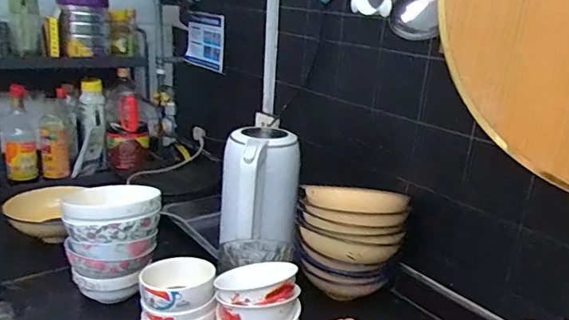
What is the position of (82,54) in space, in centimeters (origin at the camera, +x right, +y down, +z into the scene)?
(-51.5, -26.9, 127.3)

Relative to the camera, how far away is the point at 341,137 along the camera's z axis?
3.219 ft

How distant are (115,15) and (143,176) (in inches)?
18.87

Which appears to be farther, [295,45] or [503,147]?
[295,45]

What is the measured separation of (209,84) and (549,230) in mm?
1085

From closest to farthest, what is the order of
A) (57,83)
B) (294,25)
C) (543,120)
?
(543,120), (294,25), (57,83)

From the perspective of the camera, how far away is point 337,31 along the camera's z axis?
1.011 meters

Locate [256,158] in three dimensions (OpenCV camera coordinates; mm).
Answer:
(-47, -2, 831)

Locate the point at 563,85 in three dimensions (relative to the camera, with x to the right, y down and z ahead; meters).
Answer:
(0.300, -0.080, 0.506)

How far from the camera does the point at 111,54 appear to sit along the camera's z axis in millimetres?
1357

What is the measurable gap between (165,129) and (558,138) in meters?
1.164

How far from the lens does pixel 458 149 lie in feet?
2.545

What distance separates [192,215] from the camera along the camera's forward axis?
3.760ft

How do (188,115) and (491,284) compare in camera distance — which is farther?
(188,115)

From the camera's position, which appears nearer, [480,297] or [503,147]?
[503,147]

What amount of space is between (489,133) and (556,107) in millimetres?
79

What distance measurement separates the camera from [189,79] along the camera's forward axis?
1.510m

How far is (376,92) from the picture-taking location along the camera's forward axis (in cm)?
94.4

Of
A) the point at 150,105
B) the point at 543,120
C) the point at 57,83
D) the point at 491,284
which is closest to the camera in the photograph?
the point at 543,120

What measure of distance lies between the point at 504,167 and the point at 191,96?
101.9 cm

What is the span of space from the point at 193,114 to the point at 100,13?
381mm

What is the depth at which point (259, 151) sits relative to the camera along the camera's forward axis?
0.838 metres

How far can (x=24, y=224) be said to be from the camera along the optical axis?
0.946 meters
